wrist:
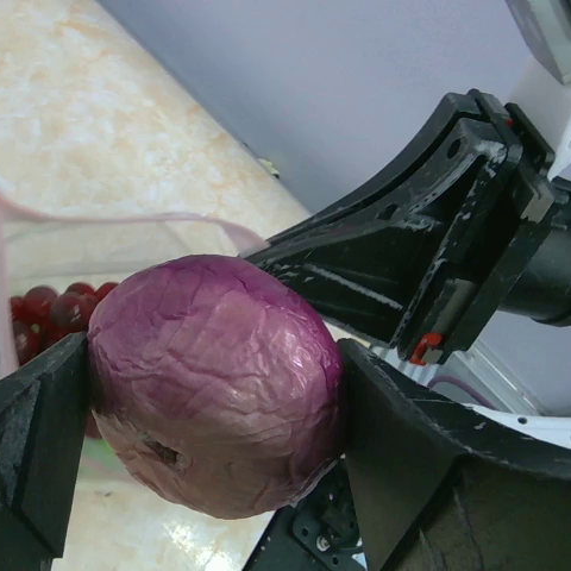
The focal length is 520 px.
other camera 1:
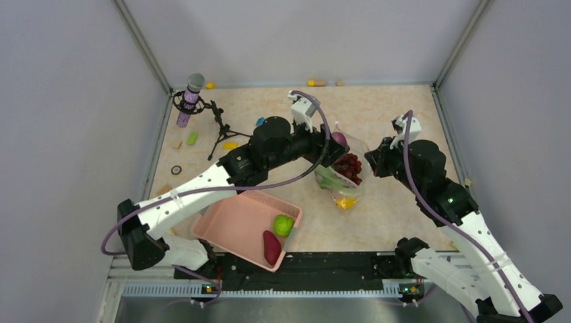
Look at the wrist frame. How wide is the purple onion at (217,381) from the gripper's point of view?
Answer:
2.4 inches
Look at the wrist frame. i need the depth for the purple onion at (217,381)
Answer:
That's 4.4 inches.
